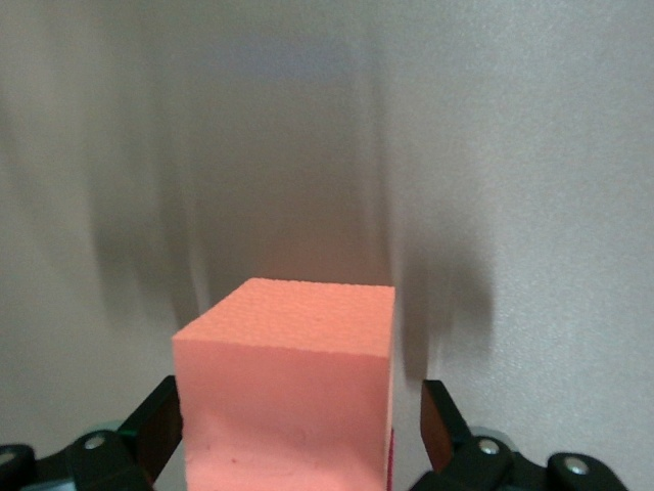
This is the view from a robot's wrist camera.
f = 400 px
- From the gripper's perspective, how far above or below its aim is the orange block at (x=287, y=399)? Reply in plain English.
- According to the wrist camera, the orange block at (x=287, y=399) sits relative to the claw's center line at 1.1 in up.
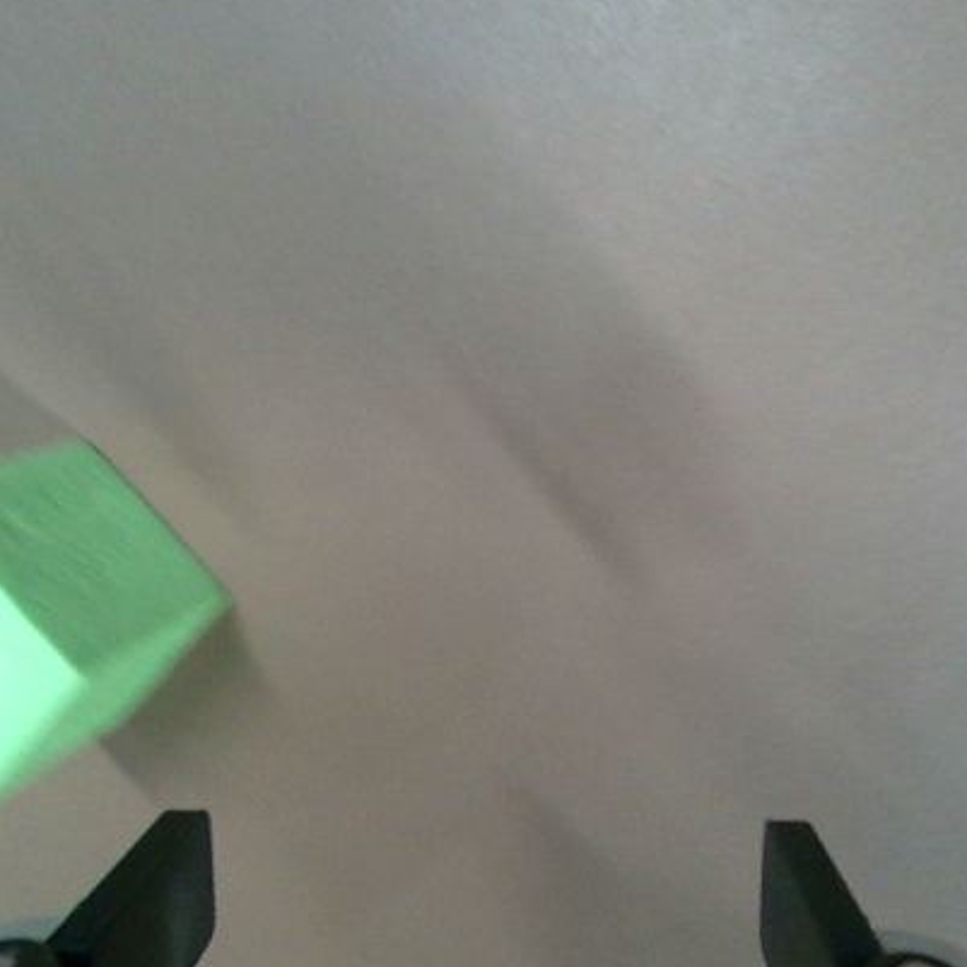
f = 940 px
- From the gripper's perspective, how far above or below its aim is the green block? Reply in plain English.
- According to the wrist camera, the green block sits relative to the claw's center line at 1.4 in up.
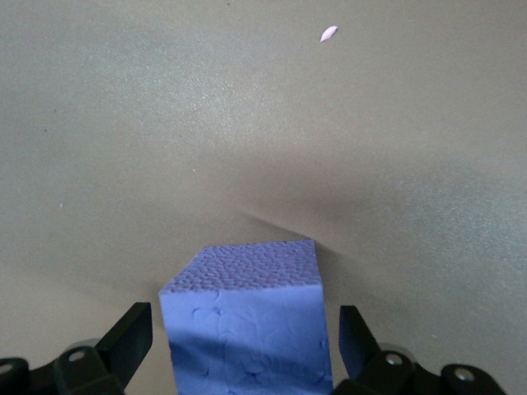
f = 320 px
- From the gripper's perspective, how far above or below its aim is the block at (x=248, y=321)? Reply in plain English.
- According to the wrist camera, the block at (x=248, y=321) sits relative to the claw's center line at 0.9 in up.
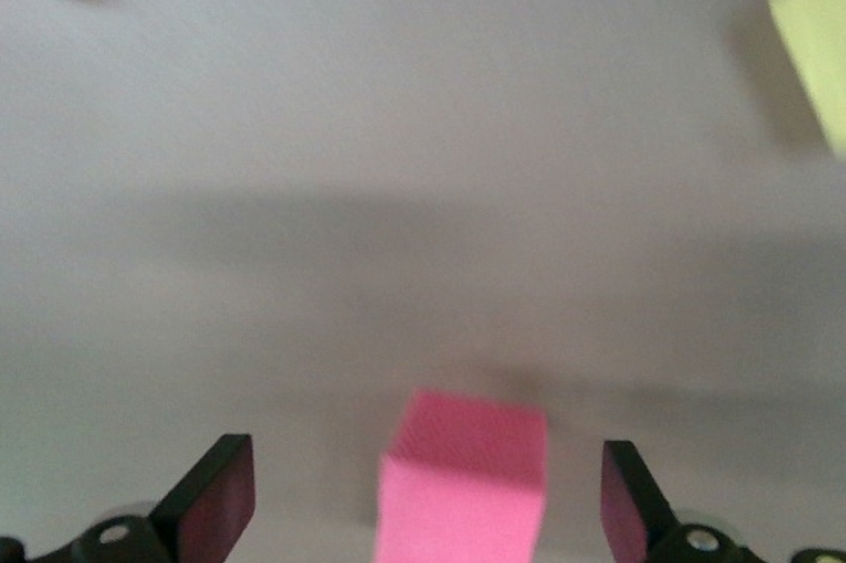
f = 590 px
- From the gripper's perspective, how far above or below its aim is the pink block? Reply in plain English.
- According to the wrist camera, the pink block sits relative to the claw's center line at 1.5 in down.
